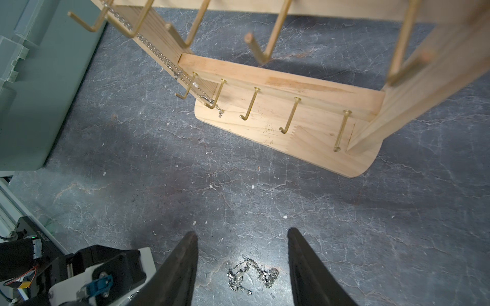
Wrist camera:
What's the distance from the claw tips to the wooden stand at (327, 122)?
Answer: 18.0cm away.
